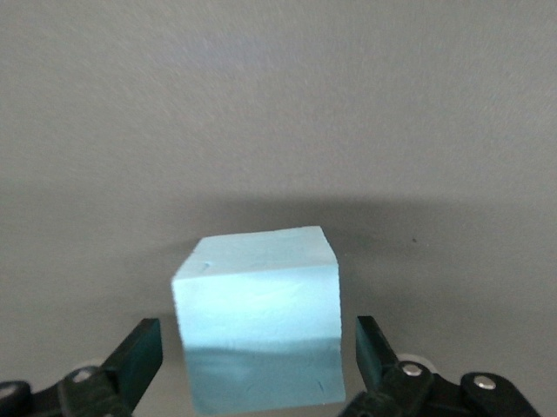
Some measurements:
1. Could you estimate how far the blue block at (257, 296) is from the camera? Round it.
12 cm
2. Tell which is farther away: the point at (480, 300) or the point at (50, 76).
the point at (480, 300)
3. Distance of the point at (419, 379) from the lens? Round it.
10 cm
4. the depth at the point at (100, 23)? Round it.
16 cm
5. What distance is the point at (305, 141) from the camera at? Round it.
17 cm
